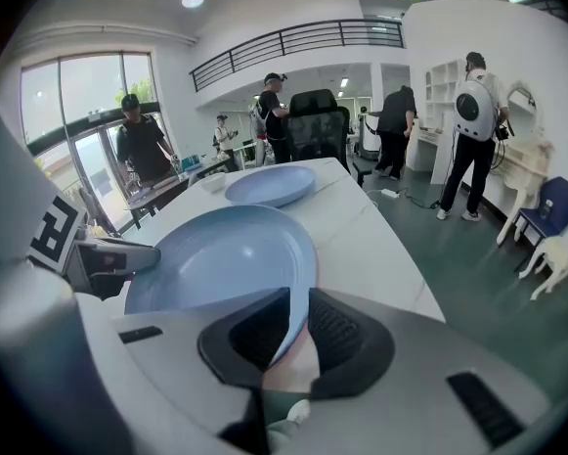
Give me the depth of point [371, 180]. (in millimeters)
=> 1972 mm.
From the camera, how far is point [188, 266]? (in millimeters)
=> 213 mm.
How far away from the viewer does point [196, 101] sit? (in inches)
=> 141.3 in.
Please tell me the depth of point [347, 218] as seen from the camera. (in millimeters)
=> 249 mm.
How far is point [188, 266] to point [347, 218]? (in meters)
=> 0.279 m.
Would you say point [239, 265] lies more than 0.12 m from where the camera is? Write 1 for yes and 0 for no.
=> 1
